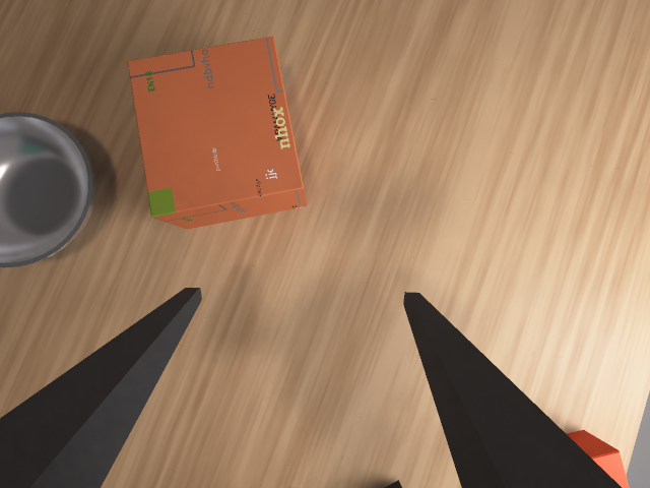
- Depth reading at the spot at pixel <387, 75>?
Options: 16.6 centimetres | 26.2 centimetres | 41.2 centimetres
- 26.2 centimetres
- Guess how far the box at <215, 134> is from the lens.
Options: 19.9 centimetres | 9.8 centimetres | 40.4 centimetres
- 19.9 centimetres
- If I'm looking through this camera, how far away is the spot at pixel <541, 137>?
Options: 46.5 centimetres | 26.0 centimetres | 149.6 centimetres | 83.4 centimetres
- 26.0 centimetres
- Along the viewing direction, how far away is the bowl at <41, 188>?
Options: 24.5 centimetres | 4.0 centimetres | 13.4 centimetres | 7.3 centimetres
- 24.5 centimetres
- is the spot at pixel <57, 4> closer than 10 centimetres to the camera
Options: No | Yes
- No
